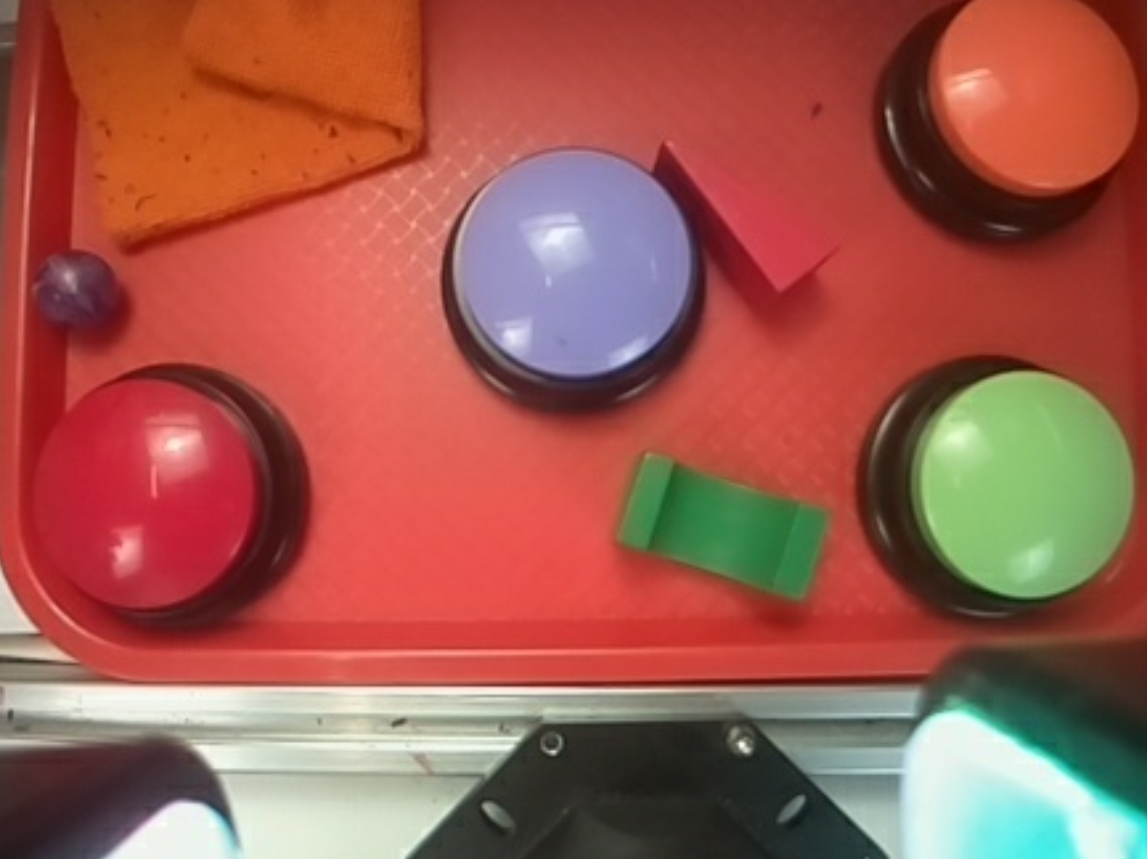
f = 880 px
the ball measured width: 0.026m.
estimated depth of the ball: 0.275m.
